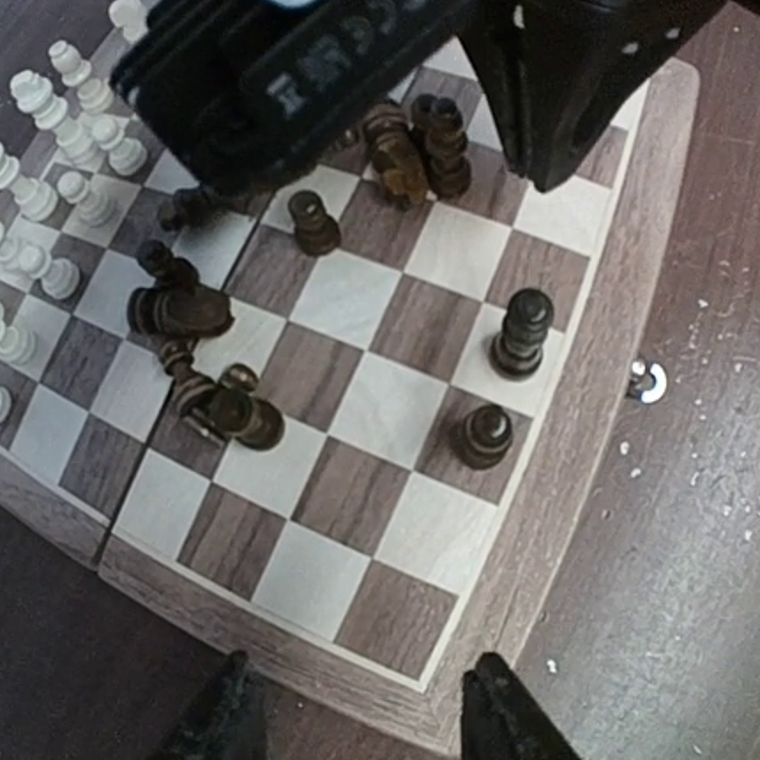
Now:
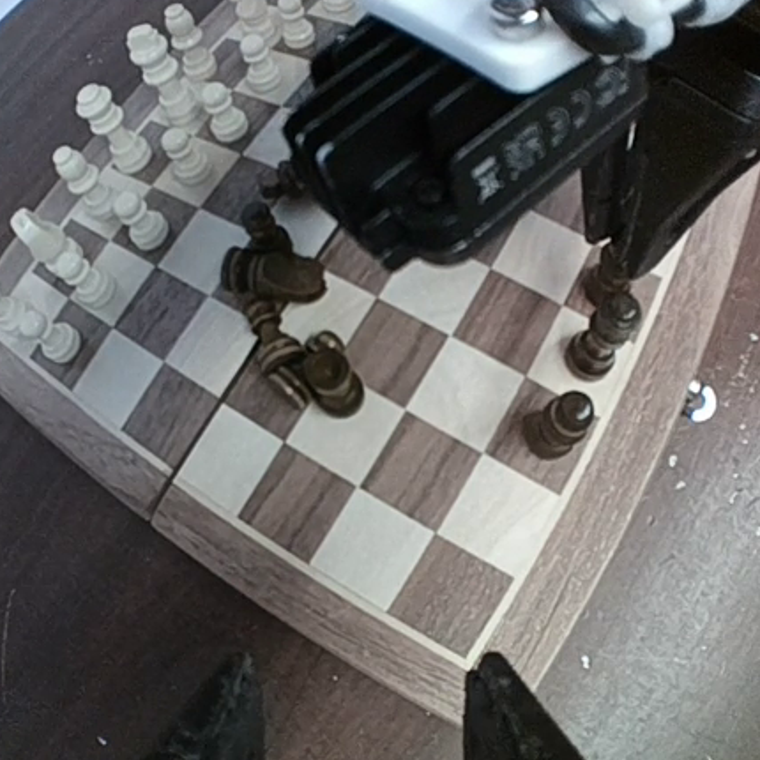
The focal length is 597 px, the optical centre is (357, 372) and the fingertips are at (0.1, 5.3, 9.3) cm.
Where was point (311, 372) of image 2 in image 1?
[217, 415]
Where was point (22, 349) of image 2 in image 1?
out of view
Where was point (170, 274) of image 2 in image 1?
[86, 321]
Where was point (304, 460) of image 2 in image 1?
[233, 497]
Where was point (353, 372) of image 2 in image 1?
[264, 405]
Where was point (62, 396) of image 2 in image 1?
[1, 457]
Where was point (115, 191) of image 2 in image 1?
[24, 243]
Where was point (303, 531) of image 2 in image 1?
[240, 568]
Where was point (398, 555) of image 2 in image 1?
[337, 584]
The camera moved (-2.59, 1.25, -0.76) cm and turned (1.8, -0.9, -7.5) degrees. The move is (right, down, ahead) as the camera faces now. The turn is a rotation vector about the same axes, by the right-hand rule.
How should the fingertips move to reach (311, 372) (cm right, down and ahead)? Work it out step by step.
In image 1: (217, 415)
Lens distortion: small
Corrected for the turn = (217, 415) rotated by (-1.8, 0.9, 7.5) degrees = (221, 416)
Parallax in x = 221 - 311 = -90 px
Pixels from centre = 221 - 357 = -136 px
Depth = (focal length * move right - pixels from centre * move ahead) / parallax = (597 * (-2.59) - (-136) * (-0.76)) / (-90) = (-1546.23 - 103.36) / (-90) = -1649.59 / (-90) = 18.3 cm
Right of the camera = (x - centre x) * depth / focal length = (311 - 357) * 18.3 / 597 = -1.4 cm
Down from the camera = (y - centre y) * depth / focal length = (372 - 372) * 18.3 / 597 = 0.0 cm
From the fingertips = (right, down, depth) - fingertips = (-1.4, 0.0, 18.3) - (0.1, 5.3, 9.3) = (-1.5, -5.3, 9.0) cm
Between the fingers? no
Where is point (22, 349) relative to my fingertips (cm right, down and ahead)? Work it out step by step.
In image 1: out of view, so can't triangulate
Estimated depth: about 23.0 cm
Right of the camera: about -14.5 cm
Down from the camera: about -1.0 cm
From the fingertips = (right, down, depth) - fingertips = (-14.5, -1.0, 23.0) - (0.1, 5.3, 9.3) = (-14.6, -6.3, 13.7) cm
Between the fingers? no
